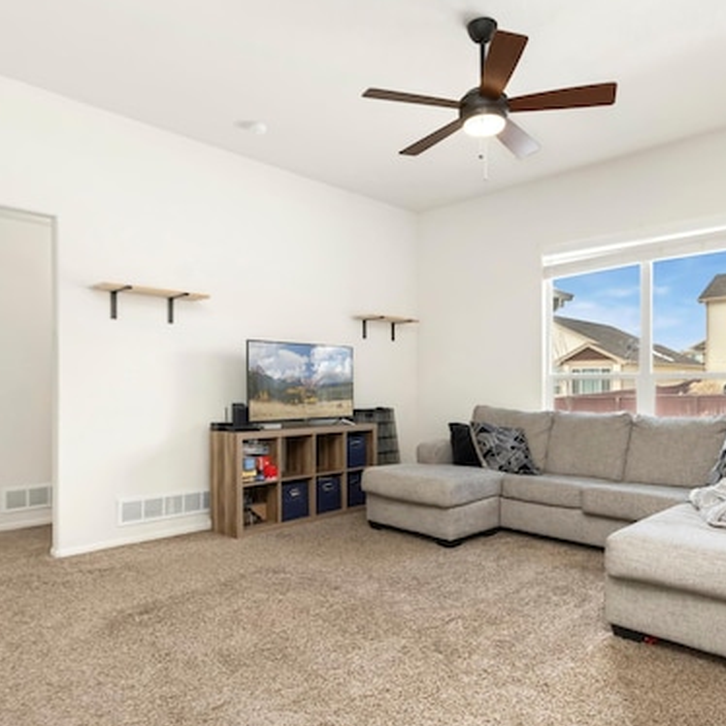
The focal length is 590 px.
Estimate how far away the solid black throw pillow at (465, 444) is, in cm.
466.8
